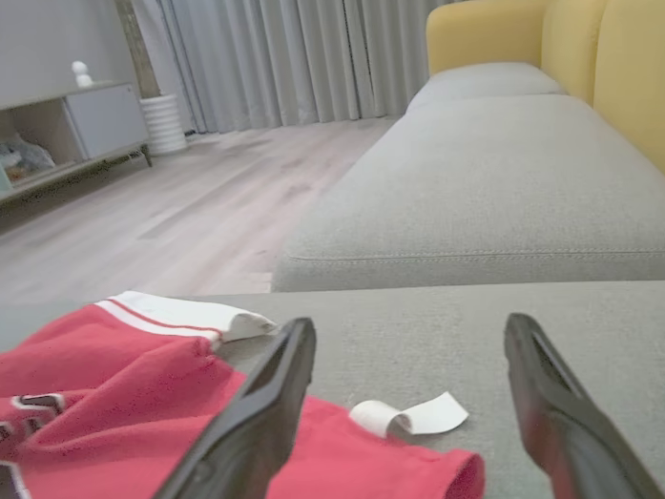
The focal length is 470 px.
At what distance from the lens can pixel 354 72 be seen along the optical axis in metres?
3.496

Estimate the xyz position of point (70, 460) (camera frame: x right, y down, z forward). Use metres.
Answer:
(-0.133, 0.108, 0.248)

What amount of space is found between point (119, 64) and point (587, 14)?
2.928 metres

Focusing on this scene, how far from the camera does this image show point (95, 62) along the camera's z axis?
314.7 cm

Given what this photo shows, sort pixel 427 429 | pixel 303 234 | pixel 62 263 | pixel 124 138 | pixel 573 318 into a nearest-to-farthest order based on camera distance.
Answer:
1. pixel 427 429
2. pixel 573 318
3. pixel 303 234
4. pixel 62 263
5. pixel 124 138

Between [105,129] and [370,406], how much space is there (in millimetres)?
2819

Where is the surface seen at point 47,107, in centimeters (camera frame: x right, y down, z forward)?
(-135.8, -67.5, 252.5)

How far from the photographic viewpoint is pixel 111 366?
299mm

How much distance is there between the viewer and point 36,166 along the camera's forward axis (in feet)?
8.247

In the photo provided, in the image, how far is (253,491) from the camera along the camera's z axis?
0.071 m

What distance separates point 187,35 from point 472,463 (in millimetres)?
4054

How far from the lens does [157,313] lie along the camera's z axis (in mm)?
347

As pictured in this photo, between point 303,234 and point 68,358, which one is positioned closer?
point 68,358

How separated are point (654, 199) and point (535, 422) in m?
0.598

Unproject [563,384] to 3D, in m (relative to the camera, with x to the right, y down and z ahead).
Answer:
(0.042, 0.024, 0.079)

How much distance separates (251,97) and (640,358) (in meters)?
3.804

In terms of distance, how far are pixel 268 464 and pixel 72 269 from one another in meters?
1.779

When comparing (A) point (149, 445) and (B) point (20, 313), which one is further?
(B) point (20, 313)

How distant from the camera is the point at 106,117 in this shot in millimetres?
2696

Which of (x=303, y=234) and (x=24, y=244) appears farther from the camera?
(x=24, y=244)

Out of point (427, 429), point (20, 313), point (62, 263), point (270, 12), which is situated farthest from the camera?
point (270, 12)

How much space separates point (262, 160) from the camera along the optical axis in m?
2.729

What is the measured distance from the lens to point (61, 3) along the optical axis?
2.936 metres
